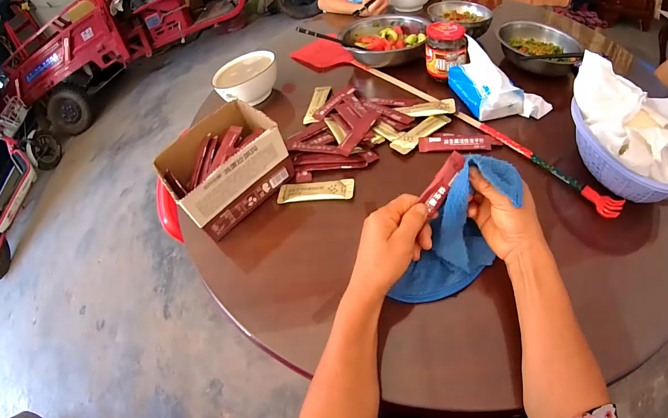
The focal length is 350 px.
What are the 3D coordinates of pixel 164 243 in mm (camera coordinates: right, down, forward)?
(-735, 133, 1382)

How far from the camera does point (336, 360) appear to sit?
315 mm

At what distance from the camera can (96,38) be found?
1.727 meters

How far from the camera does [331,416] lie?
11.43 inches

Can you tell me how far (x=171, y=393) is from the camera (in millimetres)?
1005

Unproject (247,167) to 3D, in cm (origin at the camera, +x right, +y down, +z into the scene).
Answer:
(-12.0, -5.8, 47.3)

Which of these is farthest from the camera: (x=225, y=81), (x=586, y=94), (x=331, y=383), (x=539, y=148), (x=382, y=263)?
(x=225, y=81)

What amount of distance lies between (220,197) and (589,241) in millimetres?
567

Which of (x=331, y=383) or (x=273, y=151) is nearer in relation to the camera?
(x=331, y=383)

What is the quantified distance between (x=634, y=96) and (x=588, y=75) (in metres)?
0.083

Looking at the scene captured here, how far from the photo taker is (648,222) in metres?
0.409

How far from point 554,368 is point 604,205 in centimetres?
26.4

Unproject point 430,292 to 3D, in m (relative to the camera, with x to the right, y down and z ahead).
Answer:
(0.111, 0.097, 0.387)

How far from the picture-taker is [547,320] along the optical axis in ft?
0.937

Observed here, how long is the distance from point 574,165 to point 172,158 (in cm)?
64.5

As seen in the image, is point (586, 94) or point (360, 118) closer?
point (586, 94)

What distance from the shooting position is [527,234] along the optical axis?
0.315 m

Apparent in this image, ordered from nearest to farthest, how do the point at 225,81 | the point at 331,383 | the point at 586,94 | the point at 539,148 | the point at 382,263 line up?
the point at 331,383 < the point at 382,263 < the point at 586,94 < the point at 539,148 < the point at 225,81

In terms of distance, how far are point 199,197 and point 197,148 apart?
10.9 centimetres

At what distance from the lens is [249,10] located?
2427 millimetres

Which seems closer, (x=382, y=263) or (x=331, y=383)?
(x=331, y=383)

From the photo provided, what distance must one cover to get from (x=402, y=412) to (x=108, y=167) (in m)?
2.194

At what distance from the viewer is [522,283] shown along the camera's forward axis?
314 mm
